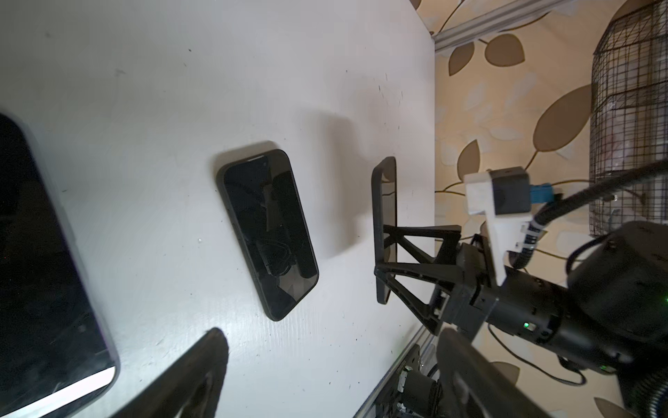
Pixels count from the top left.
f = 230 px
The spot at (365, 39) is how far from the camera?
That's 365 mm.
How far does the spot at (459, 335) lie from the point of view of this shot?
I'd estimate 84 mm.
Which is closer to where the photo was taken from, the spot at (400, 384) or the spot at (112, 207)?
The spot at (112, 207), I think.
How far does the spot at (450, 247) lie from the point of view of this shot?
It's roughly 273 mm from the lens.
